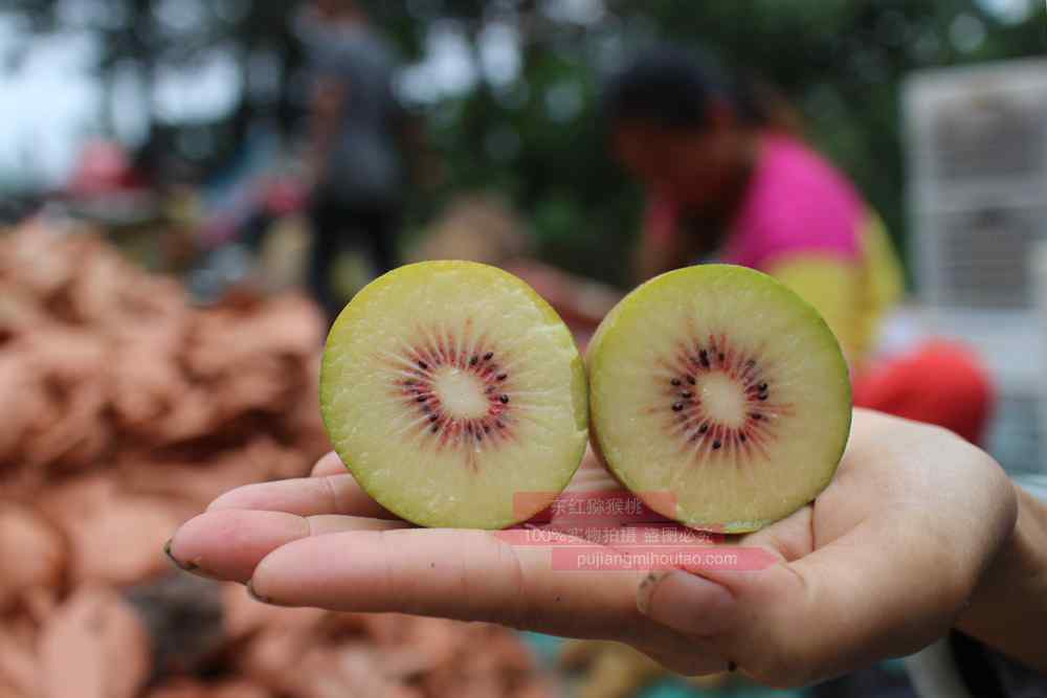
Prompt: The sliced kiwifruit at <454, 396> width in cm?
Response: 5.0 centimetres

